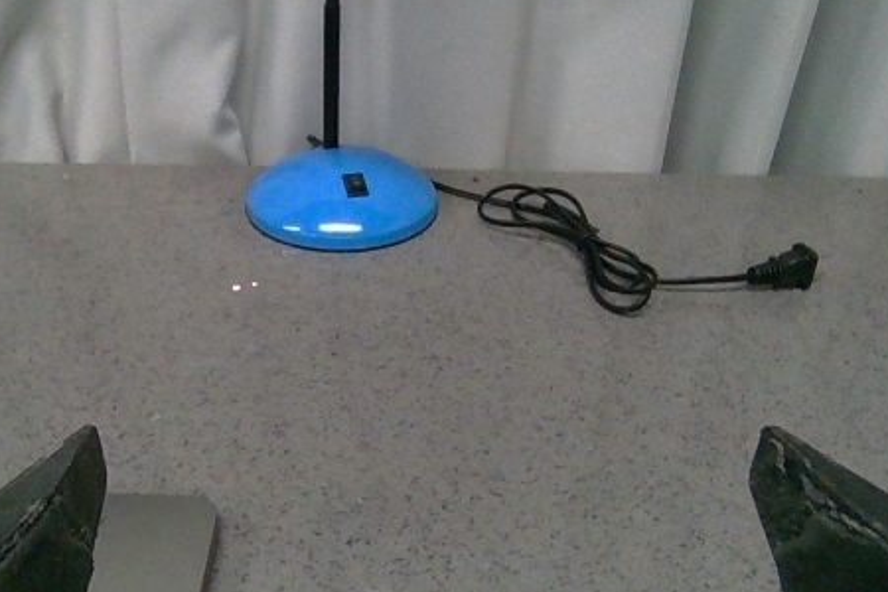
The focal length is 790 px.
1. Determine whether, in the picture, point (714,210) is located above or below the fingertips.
above
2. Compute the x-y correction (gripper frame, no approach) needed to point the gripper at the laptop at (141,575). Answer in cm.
8.8 left; 18.2 down
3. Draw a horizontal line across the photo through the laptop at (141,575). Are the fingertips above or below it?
above
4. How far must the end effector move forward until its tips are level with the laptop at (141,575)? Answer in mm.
125
